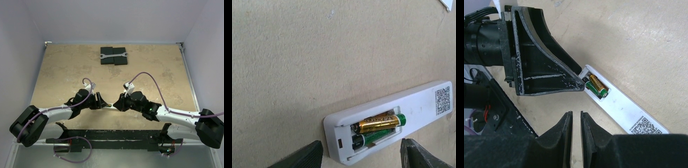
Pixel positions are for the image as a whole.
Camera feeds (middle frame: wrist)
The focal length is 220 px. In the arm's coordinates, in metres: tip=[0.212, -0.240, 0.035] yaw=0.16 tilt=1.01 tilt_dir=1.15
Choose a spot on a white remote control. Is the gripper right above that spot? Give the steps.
White remote control: pixel (421, 102)
Going straight down, the gripper lands at: (356, 140)
Error right in the image ≈ 0.070 m
Error up in the image ≈ 0.027 m
Image right, in the arm's axes = (cos(yaw), sin(yaw)) = (cos(0.16), sin(0.16)) = (0.987, 0.159)
Image up, in the arm's axes = (-sin(yaw), cos(yaw)) = (-0.159, 0.987)
Move = error right × image right + error up × image up = 0.070 × (0.987, 0.159) + 0.027 × (-0.159, 0.987) = (0.065, 0.038) m
Goal = tip + move = (0.212, -0.240) + (0.065, 0.038) = (0.277, -0.202) m
Length of the move = √(0.065² + 0.038²) = 0.075 m
Lined up (within 0.02 m)? 0.075 ≥ 0.02, so no
